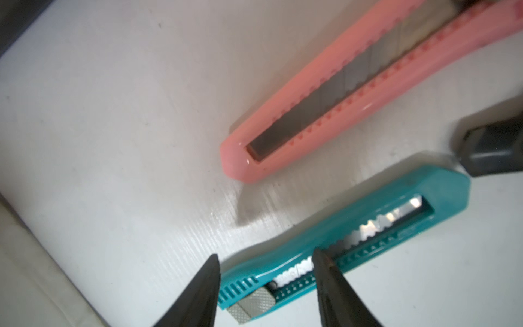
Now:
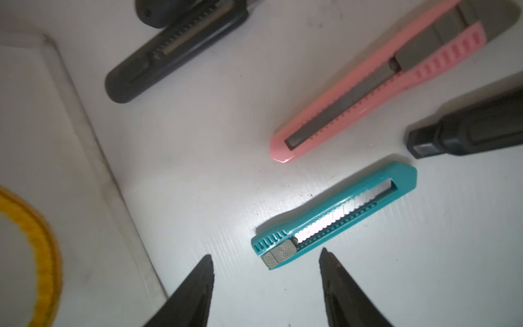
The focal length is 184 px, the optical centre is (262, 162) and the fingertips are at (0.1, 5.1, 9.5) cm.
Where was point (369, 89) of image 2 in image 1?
[404, 48]
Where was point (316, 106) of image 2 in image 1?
[299, 85]
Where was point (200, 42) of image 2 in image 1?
out of view
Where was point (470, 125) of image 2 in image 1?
out of view
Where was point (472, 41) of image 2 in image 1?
out of view
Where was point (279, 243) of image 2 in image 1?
[250, 293]
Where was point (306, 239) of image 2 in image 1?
[289, 284]
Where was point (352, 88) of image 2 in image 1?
[371, 45]
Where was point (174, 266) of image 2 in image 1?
[115, 305]
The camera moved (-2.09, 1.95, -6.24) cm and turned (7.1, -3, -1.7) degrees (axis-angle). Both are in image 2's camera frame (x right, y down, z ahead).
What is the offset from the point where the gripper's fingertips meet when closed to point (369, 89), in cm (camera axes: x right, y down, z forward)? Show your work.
In image 1: (404, 48)
Lens distortion: small
With the camera's turn undone = (404, 48) rotated by (-7.1, 3, 1.7) degrees = (413, 78)
Shift in x = 413 - 369 = 44 px
Pixels from centre = 413 - 262 = 151 px
Depth = (focal length * move right - pixels from centre * move ahead) / shift = (184 * (-2.09) - 151 * (-6.24)) / 44 = (-384.56 - (-942.24)) / 44 = 557.68 / 44 = 12.7 cm
Right of the camera ~ 7.4 cm
Down from the camera ~ -4.7 cm
From the fingertips = (right, down, depth) - fingertips = (7.4, -4.7, 12.7) - (0.1, 5.1, 9.5) = (7.3, -9.8, 3.2) cm
Between the fingers? no
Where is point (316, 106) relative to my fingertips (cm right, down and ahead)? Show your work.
In image 1: (299, 85)
Lens distortion: small
With the camera's turn undone = (299, 85) rotated by (-7.1, 3, 1.7) degrees = (309, 111)
Shift in x = 309 - 316 = -7 px, too small to triangulate
Depth ~ 13.4 cm
Right of the camera ~ 4.0 cm
Down from the camera ~ -3.8 cm
From the fingertips = (right, down, depth) - fingertips = (4.0, -3.8, 13.4) - (0.1, 5.1, 9.5) = (3.9, -8.9, 3.9) cm
Between the fingers? no
